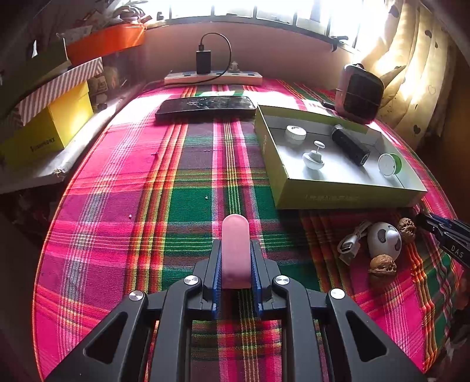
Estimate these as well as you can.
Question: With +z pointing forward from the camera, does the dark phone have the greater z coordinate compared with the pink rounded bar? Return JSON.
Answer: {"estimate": "yes"}

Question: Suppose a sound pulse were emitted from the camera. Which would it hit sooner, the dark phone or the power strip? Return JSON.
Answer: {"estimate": "the dark phone"}

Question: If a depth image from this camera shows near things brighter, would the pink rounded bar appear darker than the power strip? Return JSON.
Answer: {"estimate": "no"}

